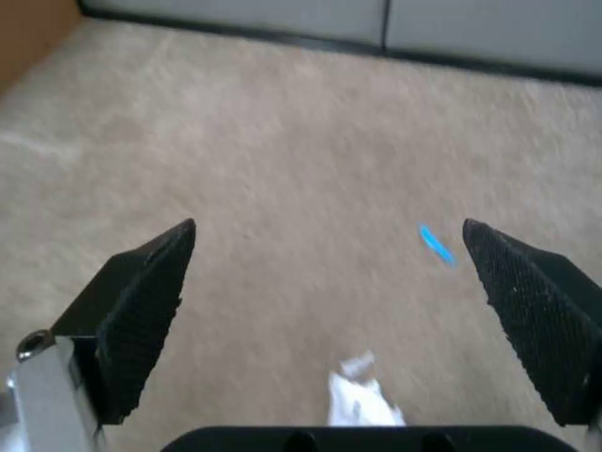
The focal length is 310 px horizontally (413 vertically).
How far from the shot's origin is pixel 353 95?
0.460 metres

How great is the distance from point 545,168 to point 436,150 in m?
0.132

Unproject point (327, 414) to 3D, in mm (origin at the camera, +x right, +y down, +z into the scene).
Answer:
(21, 119, 252)

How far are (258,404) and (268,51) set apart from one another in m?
0.436

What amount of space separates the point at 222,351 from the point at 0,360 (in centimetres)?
20.5

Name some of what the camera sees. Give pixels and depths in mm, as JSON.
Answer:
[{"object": "small blue fleck", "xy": [436, 245], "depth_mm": 324}]

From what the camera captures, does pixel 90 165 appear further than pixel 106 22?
No

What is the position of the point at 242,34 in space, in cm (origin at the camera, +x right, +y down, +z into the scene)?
(-10.6, -26.1, 55.1)

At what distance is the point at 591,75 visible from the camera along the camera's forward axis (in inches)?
18.10

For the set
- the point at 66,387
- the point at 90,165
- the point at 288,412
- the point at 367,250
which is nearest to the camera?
the point at 66,387

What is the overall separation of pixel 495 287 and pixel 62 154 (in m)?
0.510

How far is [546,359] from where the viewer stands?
0.259 ft

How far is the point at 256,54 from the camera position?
52.4 cm

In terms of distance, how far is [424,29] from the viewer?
478 millimetres

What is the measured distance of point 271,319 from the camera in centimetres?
29.3

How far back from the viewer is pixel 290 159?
396mm

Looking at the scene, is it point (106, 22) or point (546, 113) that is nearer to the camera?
point (546, 113)

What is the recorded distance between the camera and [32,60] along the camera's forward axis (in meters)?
0.516
